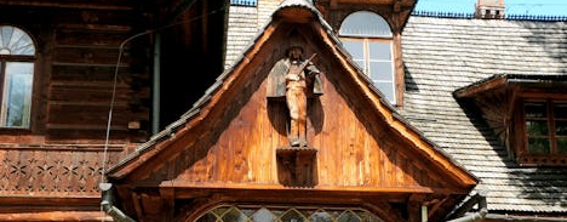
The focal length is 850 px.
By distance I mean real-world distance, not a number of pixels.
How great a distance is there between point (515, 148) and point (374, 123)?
12.2 feet

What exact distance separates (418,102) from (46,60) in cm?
600

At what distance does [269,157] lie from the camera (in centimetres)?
981

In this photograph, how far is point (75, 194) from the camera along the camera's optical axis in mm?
10699

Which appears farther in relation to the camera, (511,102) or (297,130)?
(511,102)

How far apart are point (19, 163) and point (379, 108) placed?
452 centimetres

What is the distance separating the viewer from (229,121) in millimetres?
9899

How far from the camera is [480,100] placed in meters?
13.8

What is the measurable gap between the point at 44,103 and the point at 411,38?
7446mm

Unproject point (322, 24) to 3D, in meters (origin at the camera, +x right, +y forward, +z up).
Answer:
(0.48, 10.28, 1.04)

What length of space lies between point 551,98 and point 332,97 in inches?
180

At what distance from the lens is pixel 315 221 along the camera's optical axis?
32.7 ft

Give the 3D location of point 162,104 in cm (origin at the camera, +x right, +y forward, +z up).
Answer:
(-196, 1401, 10)

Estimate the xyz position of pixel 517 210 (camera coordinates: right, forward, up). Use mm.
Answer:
(3161, 11370, -1339)

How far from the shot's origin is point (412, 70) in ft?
49.0

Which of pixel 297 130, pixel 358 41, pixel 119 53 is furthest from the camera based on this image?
pixel 358 41

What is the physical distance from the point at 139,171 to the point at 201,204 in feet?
2.74

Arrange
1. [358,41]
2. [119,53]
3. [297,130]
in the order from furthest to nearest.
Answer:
[358,41]
[119,53]
[297,130]

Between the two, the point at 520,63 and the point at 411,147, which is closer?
the point at 411,147

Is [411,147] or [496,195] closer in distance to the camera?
[411,147]

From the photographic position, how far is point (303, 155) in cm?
976

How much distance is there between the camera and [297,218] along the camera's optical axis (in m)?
9.95

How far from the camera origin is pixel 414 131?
32.0ft
